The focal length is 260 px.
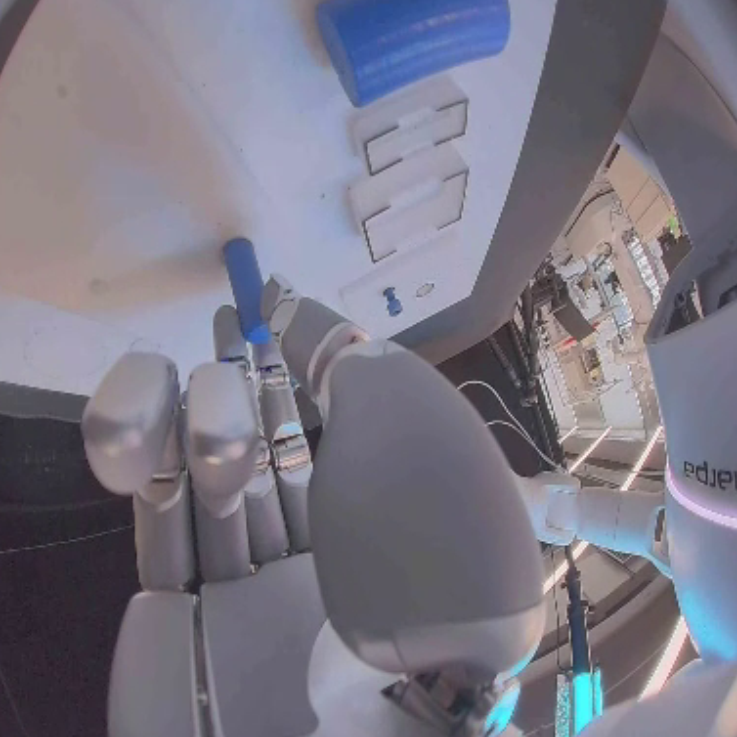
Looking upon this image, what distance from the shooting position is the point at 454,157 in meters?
0.126

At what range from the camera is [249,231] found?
12.9 cm

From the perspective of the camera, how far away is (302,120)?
0.309ft

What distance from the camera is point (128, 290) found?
0.105 meters

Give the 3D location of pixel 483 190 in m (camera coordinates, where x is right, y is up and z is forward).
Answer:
(0.093, 0.113, 0.183)

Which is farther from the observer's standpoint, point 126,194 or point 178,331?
point 178,331

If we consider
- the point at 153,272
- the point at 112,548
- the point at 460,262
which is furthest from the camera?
the point at 112,548

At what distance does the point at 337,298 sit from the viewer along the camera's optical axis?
22.7 centimetres

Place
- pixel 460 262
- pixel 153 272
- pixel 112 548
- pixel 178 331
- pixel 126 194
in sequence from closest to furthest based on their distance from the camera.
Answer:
pixel 126 194, pixel 153 272, pixel 178 331, pixel 460 262, pixel 112 548

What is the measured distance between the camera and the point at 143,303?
119 millimetres

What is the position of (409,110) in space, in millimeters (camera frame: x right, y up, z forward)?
(22, 97, 103)

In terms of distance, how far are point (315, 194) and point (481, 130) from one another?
10.8 centimetres

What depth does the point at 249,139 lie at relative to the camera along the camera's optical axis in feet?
0.293

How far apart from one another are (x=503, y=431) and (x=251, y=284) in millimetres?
750

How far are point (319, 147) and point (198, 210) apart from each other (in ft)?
0.206

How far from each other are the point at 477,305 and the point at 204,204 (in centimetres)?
43.3

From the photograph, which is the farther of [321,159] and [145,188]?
[321,159]

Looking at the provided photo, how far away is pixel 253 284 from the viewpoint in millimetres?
118

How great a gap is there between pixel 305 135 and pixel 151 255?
0.090 m

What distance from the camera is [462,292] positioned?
1.146ft

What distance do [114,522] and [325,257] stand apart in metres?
0.777

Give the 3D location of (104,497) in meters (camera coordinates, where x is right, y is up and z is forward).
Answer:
(-0.688, -0.263, 0.430)

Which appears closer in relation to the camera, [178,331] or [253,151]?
[253,151]
